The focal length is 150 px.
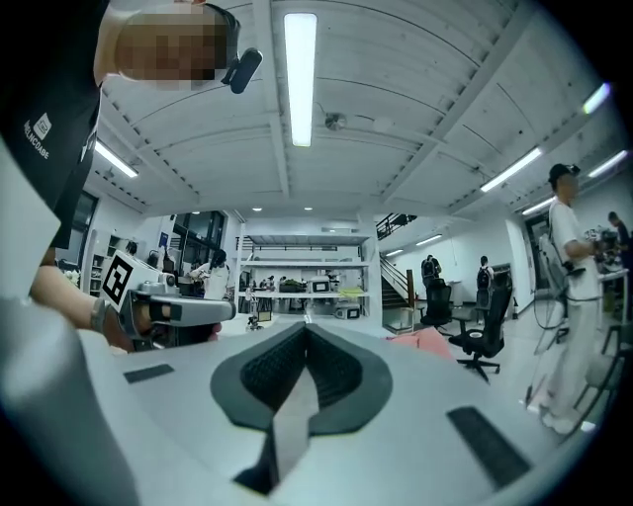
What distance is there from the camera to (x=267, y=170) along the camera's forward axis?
2.176 meters

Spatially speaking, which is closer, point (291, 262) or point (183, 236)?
point (291, 262)

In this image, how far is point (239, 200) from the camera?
2.729 m

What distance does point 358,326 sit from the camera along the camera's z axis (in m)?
1.579

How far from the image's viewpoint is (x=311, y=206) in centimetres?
279.3

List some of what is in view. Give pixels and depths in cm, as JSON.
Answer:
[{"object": "chair", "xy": [438, 304], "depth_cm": 215.3}]

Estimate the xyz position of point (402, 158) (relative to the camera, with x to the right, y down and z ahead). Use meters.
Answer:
(1.368, -1.408, 1.796)

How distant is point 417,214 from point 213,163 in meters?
4.047

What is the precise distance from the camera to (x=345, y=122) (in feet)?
3.494

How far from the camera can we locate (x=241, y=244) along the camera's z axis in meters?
1.980

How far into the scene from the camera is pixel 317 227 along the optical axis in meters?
4.907

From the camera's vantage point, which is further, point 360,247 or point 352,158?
point 360,247

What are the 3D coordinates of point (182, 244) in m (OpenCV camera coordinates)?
(-4.769, -0.326, 4.609)

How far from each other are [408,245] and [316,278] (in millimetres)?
4863

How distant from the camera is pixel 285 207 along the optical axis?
9.432 ft

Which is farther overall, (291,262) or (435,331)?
(291,262)

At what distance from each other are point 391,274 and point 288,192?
14.938 ft

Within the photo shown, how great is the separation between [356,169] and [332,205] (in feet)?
2.702
